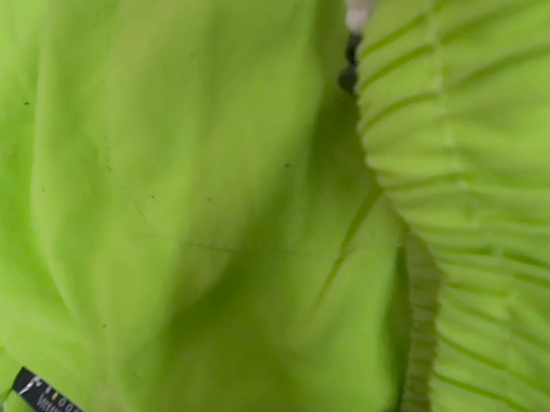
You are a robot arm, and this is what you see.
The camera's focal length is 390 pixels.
<question>Please determine how far apart the spot at pixel column 181, row 228 and the spot at pixel column 152, row 121 are. Give it in mm. No need to be exact.</question>
<answer>29</answer>
<question>Give me the range from the camera to the spot at pixel column 89, row 136. Give it in mm. No need to be exact.</question>
<answer>115</answer>
<question>Any idea how far the spot at pixel column 235, row 13 is from the spot at pixel column 71, row 225 (mm)? No need to be exact.</question>
<answer>74</answer>
<question>Less than 74 millimetres between the lens and the spot at pixel column 12, row 375?</question>
<answer>no</answer>
<question>How far off is the spot at pixel column 152, row 121 from whoever took this picture (mm)? No need to be exact.</question>
<answer>106</answer>
<question>Could you estimate how far the spot at pixel column 350, row 217 is from the camera (mm)? No need to be exact.</question>
<answer>98</answer>
<question>At what distance from the camera does the spot at pixel column 235, row 13 appear (mm)? No need to be exact.</question>
<answer>98</answer>
<question>Give me the range from the camera to the spot at pixel column 71, row 225. Give it in mm. No need to be exact.</question>
<answer>114</answer>
